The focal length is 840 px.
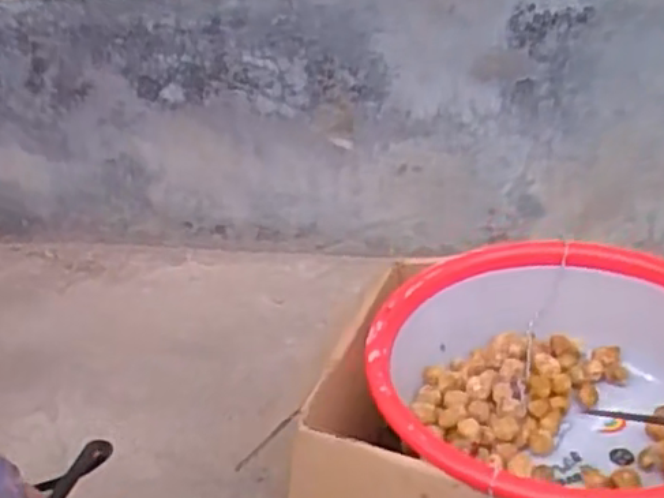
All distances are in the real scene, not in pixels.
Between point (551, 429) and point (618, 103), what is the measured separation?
24.11 inches

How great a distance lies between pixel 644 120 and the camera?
1258 mm

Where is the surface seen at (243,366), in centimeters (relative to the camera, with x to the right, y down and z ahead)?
(-13.2, 17.5, 124.0)

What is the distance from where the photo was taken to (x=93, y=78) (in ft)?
4.27

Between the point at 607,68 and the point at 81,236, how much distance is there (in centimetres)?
91.2

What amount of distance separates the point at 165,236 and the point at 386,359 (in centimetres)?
76.0

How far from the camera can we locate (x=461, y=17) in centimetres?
116.7

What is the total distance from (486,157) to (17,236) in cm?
84.4

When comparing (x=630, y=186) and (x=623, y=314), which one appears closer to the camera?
(x=623, y=314)

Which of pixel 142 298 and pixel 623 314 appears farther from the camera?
pixel 142 298

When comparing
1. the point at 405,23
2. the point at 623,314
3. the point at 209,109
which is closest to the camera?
the point at 623,314

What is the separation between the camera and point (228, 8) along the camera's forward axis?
1.19 m

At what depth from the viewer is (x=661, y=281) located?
0.88m

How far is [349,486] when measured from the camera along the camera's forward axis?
716 mm

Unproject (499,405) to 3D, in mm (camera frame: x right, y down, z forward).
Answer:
(172, 161, 861)

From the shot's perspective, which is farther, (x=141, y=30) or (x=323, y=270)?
(x=323, y=270)

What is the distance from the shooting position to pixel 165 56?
125.7 cm

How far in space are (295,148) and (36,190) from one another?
0.48 meters

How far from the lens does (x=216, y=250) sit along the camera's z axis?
56.66 inches

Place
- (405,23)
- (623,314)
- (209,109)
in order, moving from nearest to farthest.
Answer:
1. (623,314)
2. (405,23)
3. (209,109)

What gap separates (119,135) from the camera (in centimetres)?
135.5

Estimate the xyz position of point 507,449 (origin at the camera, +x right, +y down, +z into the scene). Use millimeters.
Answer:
(173, 197, 822)

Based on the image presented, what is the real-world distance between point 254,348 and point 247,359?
0.03 metres
